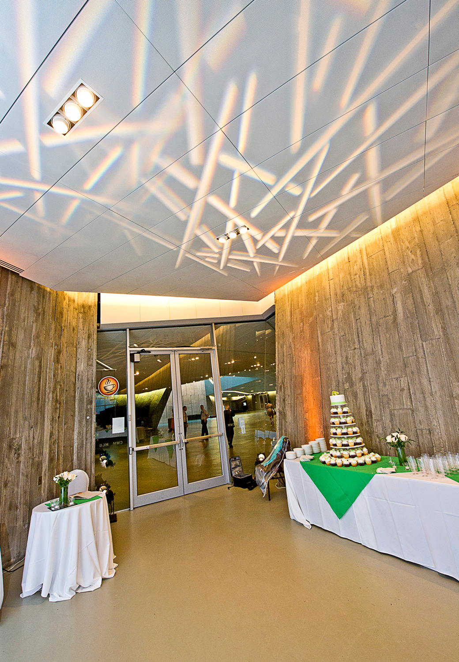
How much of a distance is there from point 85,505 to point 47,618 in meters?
0.85

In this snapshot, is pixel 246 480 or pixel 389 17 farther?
pixel 246 480

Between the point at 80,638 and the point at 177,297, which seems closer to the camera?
the point at 80,638

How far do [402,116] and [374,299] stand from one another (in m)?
2.28

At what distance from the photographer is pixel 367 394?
417 cm

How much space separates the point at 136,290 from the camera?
4820 mm

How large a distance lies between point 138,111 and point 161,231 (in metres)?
1.39

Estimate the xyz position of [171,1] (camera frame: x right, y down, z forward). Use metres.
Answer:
(-0.29, -1.64, 1.54)

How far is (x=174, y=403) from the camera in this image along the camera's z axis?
611 cm

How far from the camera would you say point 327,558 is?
3.11 m

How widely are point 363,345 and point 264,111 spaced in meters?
3.16

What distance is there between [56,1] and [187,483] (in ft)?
20.5

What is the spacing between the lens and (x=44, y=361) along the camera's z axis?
4.31 meters

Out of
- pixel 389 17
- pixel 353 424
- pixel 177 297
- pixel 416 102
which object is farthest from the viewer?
pixel 177 297

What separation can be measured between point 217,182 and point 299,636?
3.51 metres

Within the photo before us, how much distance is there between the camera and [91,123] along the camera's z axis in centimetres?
206

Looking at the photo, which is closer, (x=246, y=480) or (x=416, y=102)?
(x=416, y=102)

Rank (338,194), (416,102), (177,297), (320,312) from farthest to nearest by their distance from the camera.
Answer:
(177,297) → (320,312) → (338,194) → (416,102)

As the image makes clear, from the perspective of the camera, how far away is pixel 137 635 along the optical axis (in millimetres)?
2281

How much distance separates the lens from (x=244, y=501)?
16.7 feet

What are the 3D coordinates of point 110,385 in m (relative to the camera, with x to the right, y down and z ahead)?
(-2.19, 0.99, 5.71)

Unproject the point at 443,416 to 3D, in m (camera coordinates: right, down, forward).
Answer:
(2.31, 0.92, 3.36)

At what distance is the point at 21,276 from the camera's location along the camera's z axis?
4031 millimetres
